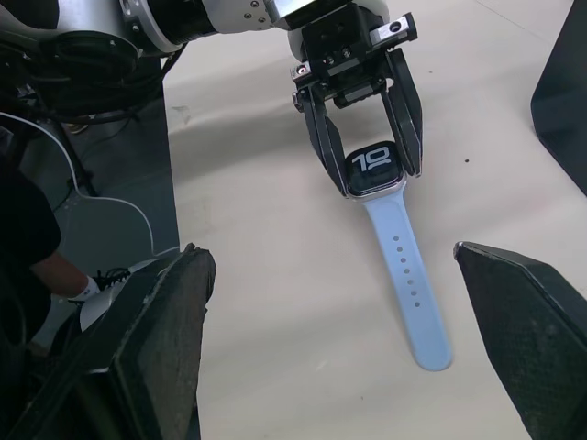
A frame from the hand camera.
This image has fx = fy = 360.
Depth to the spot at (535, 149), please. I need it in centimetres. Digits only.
29.1
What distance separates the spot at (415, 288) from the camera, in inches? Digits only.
8.5
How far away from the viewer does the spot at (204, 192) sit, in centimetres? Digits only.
32.6
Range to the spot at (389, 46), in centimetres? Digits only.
20.9
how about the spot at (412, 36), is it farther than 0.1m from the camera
yes
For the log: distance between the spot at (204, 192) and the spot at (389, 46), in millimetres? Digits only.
195
